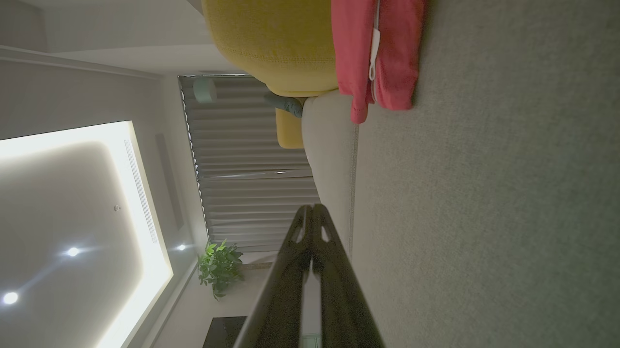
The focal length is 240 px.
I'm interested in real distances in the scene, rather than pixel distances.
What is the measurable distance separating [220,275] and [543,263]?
3.925 metres

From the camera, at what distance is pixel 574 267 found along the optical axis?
3.81 inches

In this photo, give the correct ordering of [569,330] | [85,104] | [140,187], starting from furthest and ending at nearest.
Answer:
[140,187]
[85,104]
[569,330]

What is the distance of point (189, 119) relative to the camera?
3.646 meters

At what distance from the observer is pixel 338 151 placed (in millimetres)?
698

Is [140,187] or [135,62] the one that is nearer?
[135,62]

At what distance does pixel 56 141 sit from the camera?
6.044 feet

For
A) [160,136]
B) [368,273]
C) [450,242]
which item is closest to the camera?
[450,242]

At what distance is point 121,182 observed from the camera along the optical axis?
102.00 inches

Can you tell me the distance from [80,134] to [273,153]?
2.350m

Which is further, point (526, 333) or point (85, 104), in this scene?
point (85, 104)

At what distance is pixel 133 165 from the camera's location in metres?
2.765

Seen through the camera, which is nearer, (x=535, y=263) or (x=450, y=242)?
(x=535, y=263)

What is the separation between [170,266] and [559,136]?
13.596ft

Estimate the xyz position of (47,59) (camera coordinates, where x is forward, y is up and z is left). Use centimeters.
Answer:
(167.7, 101.7, 199.4)

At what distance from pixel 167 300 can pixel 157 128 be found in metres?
2.482

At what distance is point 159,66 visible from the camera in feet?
8.402

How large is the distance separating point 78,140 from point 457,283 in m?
2.927

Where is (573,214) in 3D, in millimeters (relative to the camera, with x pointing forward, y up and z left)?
(97, -9, -112)

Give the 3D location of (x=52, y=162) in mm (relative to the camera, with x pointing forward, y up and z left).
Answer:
(1777, 245, 2021)

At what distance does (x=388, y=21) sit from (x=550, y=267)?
19.3 centimetres

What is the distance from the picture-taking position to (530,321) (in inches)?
4.60

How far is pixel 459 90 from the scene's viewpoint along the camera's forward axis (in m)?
0.153
